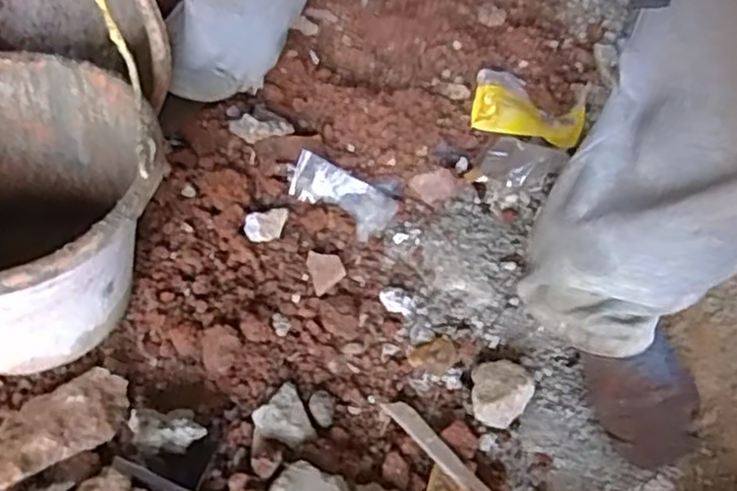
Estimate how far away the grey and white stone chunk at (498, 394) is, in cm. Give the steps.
Edges: (503, 359), (503, 430)
Physical span ≈ 6.7 cm
Span in pixels = 430 - 359 = 71 px
Focal length ≈ 720 px
Distance from the camera = focal length * physical span / span in pixels = 720 * 6.7 / 71 = 67.9 cm
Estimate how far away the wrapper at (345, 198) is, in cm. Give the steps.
Edges: (292, 172), (389, 224)
Physical span ≈ 13.1 cm
Span in pixels = sqrt((389 - 292)^2 + (224 - 172)^2) = 110 px
Distance from the camera = focal length * physical span / span in pixels = 720 * 13.1 / 110 = 85.7 cm
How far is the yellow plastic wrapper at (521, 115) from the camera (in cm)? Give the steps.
Edges: (472, 100), (585, 121)
Physical span ≈ 14.9 cm
Span in pixels = sqrt((585 - 472)^2 + (121 - 100)^2) = 115 px
Distance from the camera = focal length * physical span / span in pixels = 720 * 14.9 / 115 = 93.3 cm
